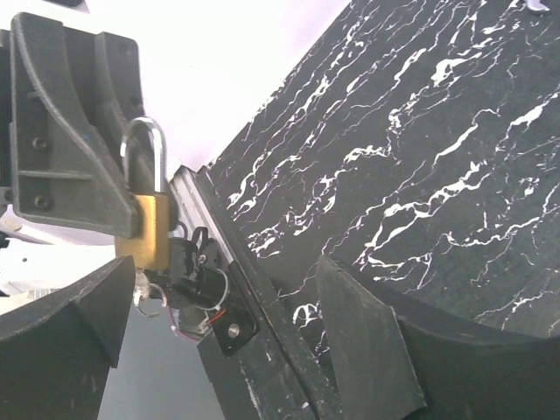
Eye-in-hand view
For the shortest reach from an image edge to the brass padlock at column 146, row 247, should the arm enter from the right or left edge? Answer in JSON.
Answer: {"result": "left"}
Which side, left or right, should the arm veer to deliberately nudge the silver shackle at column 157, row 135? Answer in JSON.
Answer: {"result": "left"}
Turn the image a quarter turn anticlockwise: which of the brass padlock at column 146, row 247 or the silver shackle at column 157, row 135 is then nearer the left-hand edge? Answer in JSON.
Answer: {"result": "the silver shackle"}
